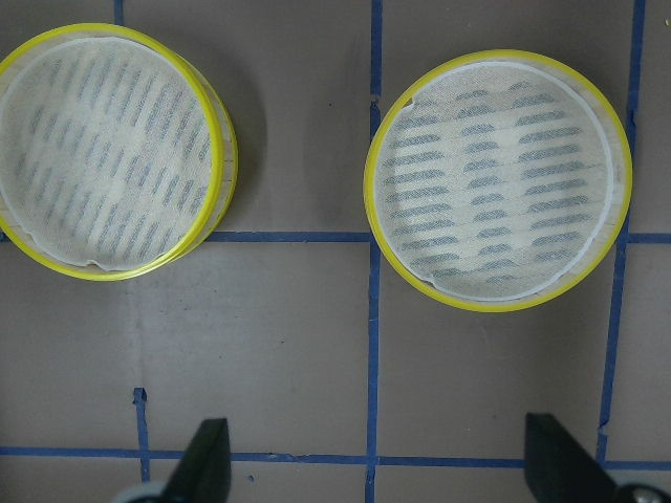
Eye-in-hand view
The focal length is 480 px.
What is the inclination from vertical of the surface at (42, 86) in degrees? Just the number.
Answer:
66
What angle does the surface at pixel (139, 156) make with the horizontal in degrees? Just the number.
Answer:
1
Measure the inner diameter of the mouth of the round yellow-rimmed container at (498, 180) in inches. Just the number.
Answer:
8.4
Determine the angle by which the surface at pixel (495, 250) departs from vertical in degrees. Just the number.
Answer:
88
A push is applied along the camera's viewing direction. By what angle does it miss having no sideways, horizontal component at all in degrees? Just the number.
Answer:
9
